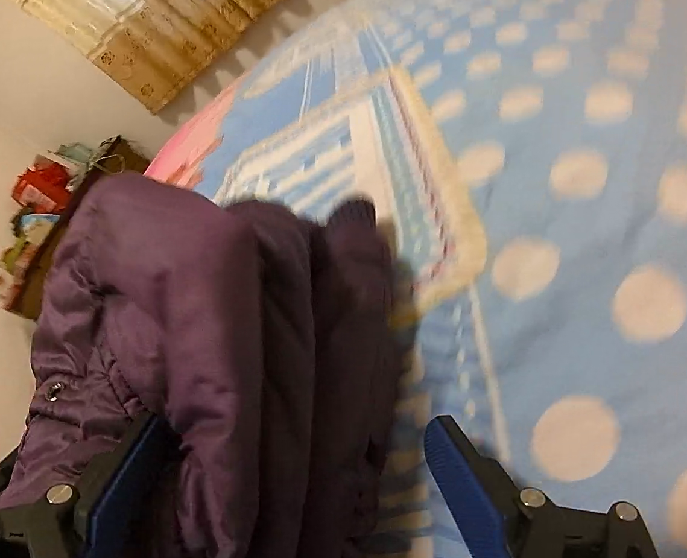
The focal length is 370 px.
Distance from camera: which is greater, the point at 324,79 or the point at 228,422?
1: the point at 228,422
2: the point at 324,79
2: the point at 324,79
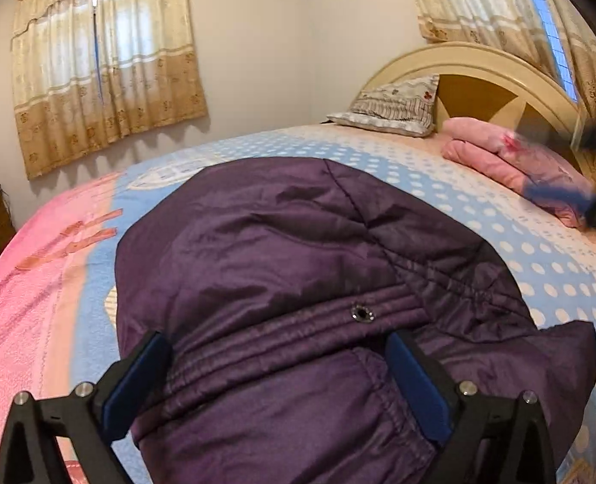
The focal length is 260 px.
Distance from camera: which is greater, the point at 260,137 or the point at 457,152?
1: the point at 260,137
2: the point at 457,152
1: the point at 260,137
